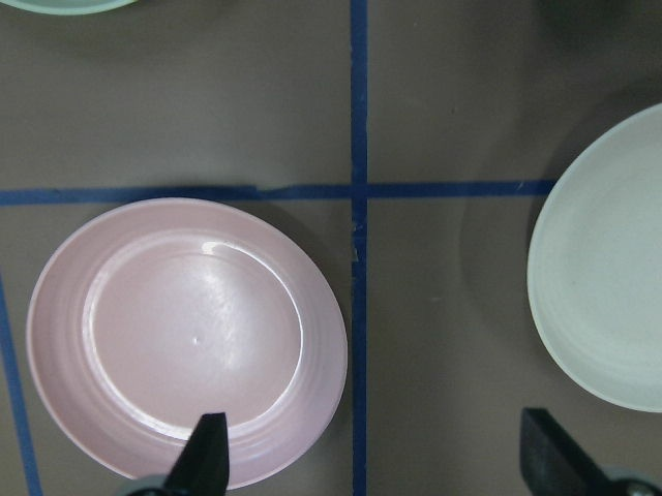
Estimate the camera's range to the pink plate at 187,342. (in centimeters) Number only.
30.7
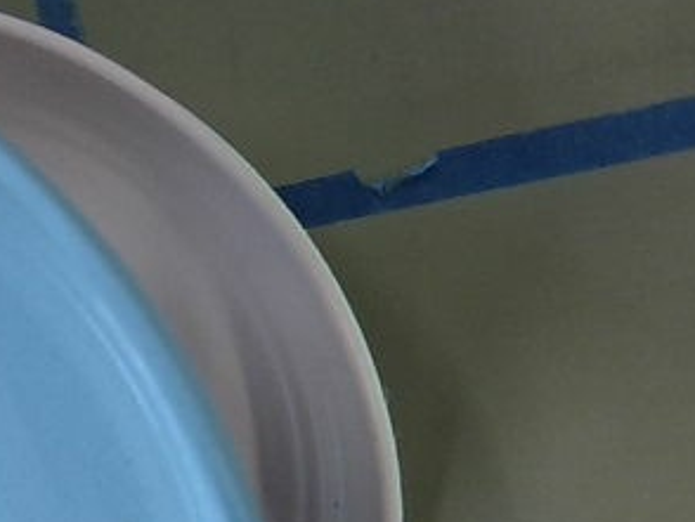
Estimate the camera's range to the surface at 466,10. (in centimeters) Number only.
21.9
